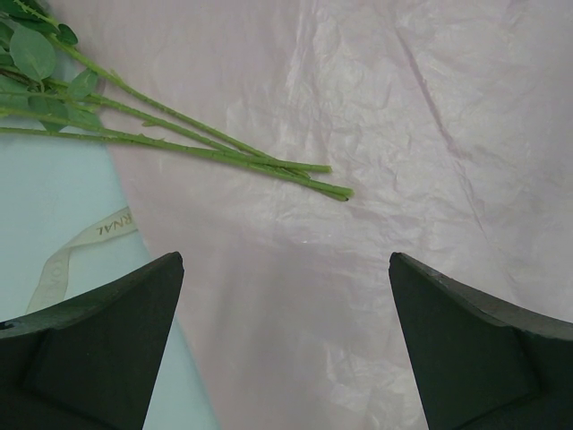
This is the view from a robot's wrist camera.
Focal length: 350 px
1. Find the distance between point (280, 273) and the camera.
30.4 cm
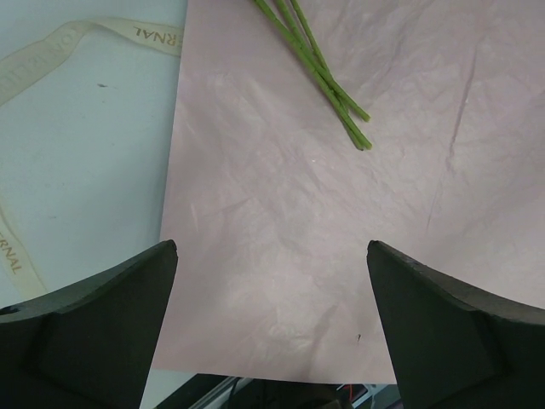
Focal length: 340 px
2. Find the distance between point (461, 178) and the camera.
34.4 cm
